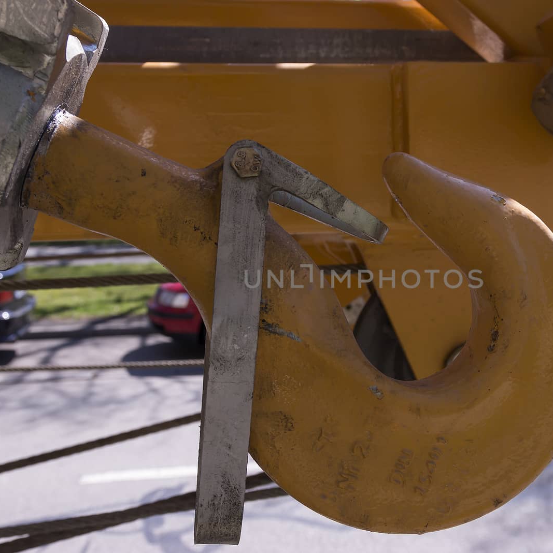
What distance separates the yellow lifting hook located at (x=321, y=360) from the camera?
That's 84 centimetres.
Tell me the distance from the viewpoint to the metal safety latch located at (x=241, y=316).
83 centimetres, roughly.
